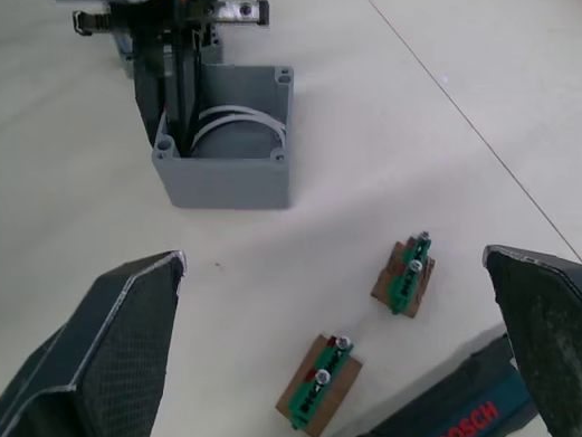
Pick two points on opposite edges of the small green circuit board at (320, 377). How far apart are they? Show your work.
Actual size ~ 4.8 cm
Opposite edges: (292, 424), (345, 337)
Apparent size = sqrt((345 - 292)**2 + (424 - 337)**2) = 102 px
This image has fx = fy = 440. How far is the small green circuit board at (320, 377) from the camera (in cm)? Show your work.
Depth = focal length * actual size / apparent size = 440 * 4.8 / 102 = 20.7 cm
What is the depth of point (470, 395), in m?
0.198
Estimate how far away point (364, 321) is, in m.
0.235
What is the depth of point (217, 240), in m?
0.246
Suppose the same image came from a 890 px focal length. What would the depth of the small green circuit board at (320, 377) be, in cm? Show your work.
Depth = focal length * actual size / apparent size = 890 * 4.8 / 102 = 41.9 cm
